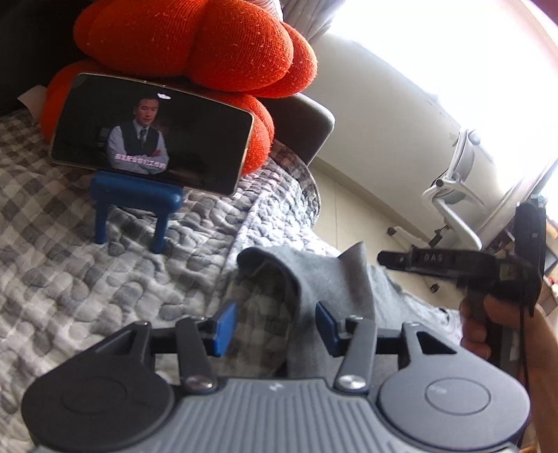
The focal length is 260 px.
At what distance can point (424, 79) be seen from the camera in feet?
4.615

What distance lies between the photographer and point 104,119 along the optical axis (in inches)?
5.65

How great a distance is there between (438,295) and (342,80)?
162.5 centimetres

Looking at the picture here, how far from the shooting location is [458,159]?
4.018 ft

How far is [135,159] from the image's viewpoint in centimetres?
16.3

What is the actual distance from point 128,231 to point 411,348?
208mm

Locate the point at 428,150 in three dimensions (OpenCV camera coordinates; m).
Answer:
(1.191, -0.740, 1.673)

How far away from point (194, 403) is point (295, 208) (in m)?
0.370

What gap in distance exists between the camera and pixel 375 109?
5.283ft

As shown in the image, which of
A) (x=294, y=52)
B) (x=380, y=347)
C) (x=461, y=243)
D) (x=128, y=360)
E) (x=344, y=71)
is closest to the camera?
(x=128, y=360)

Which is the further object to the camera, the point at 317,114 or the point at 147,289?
the point at 317,114

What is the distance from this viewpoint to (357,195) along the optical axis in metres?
1.980

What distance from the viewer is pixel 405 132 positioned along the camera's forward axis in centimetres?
164.7

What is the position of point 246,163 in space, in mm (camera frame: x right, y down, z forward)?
(-33, -96, 296)

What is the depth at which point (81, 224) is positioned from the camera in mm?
168

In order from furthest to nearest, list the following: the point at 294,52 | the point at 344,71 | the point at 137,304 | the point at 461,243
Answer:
the point at 461,243, the point at 344,71, the point at 294,52, the point at 137,304

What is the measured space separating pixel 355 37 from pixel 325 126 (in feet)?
5.254

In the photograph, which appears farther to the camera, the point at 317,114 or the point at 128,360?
the point at 317,114

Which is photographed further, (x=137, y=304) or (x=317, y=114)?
(x=317, y=114)

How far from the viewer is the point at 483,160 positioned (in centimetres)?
151.7

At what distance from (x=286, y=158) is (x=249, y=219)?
25.5 cm

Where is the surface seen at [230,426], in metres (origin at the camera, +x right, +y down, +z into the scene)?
(-0.009, 0.038, 0.045)

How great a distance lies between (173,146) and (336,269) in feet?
0.612
